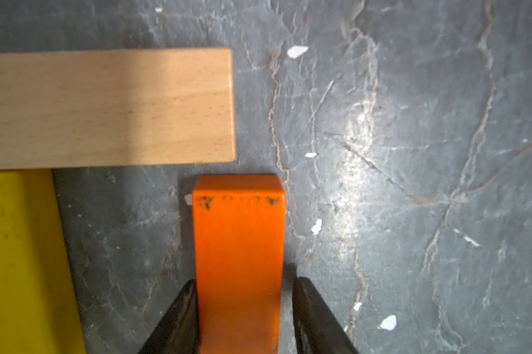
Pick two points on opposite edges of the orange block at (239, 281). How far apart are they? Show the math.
Physical size ≈ 2.7 cm
Opposite edges: (196, 281), (281, 281)
Size in the image = 281 − 196 = 85 px
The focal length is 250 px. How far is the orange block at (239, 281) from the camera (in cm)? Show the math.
Depth = focal length × physical size / size in the image = 250 × 2.7 / 85 = 7.9 cm
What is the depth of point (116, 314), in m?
0.102
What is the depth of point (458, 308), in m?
0.105
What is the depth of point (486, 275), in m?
0.101
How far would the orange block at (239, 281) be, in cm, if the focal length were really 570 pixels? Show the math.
Depth = focal length × physical size / size in the image = 570 × 2.7 / 85 = 18.1 cm
